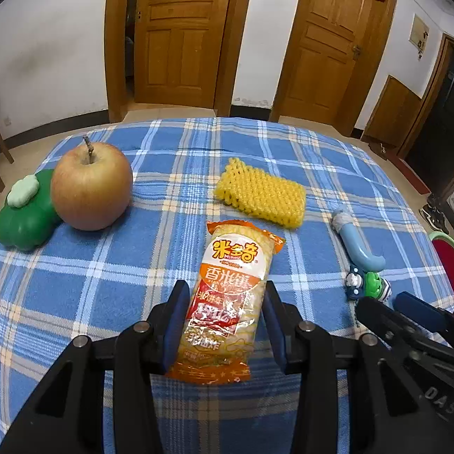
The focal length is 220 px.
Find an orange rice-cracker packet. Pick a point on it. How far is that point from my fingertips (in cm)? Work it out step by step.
Where the fingertips would meet: at (226, 287), depth ≈ 13.1 cm
Orange rice-cracker packet: at (215, 349), depth ≈ 9.0 cm
Ahead = object depth − fingertip depth = 9.0 − 13.1 = -4.1 cm
Right of the fingertips ≈ -0.5 cm
Down from the fingertips ≈ 2.0 cm
Straight-line distance = √(ahead² + right² + down²) = √((-4.1)² + (-0.5)² + 2.0²) = 4.6 cm
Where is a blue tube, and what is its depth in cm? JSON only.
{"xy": [368, 262], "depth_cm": 15.2}
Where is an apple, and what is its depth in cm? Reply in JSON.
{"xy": [93, 175], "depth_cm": 11.9}
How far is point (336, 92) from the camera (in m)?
1.657
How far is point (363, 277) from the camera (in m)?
0.144
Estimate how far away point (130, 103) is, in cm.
165.6
